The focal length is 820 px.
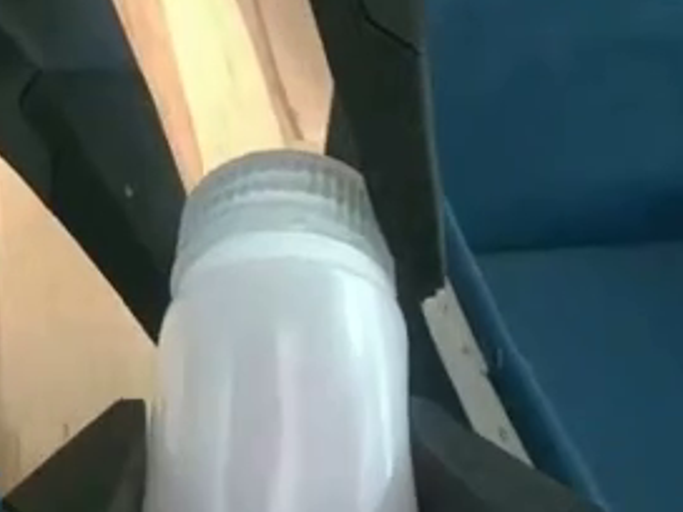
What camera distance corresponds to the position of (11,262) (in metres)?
0.30

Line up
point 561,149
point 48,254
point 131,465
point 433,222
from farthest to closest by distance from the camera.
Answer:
point 561,149, point 48,254, point 433,222, point 131,465

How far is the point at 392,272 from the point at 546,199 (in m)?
0.27

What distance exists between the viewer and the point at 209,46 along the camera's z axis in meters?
0.42

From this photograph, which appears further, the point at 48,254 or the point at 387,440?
the point at 48,254

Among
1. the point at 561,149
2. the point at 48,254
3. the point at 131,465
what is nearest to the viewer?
the point at 131,465

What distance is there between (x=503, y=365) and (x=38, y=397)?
16.9cm

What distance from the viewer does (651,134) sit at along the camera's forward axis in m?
0.37

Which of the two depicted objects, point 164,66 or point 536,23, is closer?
point 536,23

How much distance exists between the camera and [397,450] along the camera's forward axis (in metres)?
0.09

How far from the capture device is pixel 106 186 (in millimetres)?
124

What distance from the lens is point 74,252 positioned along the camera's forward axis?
0.31 metres

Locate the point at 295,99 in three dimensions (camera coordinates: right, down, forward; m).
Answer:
(-0.025, -0.079, 0.418)

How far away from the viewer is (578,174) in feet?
1.21

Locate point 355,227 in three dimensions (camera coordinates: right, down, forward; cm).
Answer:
(0.1, -0.4, 11.4)

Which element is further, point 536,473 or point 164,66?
point 164,66

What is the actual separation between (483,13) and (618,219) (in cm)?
14.5

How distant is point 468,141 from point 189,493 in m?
0.26

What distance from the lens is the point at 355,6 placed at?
0.378 ft

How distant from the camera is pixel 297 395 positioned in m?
0.09

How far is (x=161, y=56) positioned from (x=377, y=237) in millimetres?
322

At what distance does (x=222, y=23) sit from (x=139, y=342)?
0.21m

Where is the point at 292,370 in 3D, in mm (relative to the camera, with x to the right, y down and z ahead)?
(-6, 13, 93)
